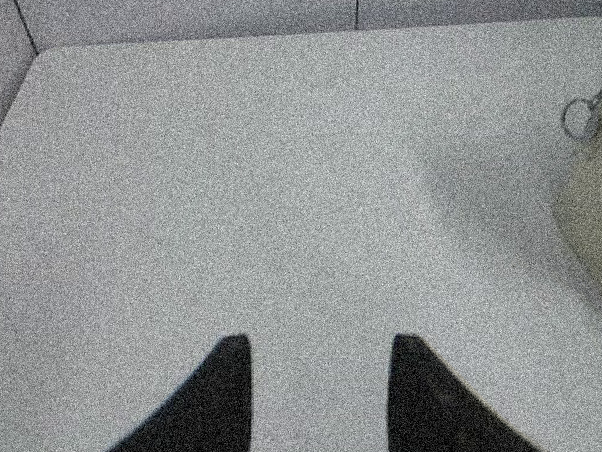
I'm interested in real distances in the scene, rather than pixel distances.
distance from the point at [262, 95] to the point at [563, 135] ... 305 mm
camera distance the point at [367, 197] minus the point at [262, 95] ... -109 mm
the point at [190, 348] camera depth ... 416 mm
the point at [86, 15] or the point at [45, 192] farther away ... The point at [86, 15]
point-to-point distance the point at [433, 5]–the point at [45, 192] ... 492 mm
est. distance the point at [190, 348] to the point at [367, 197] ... 202 mm
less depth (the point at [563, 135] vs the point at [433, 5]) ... The point at [563, 135]
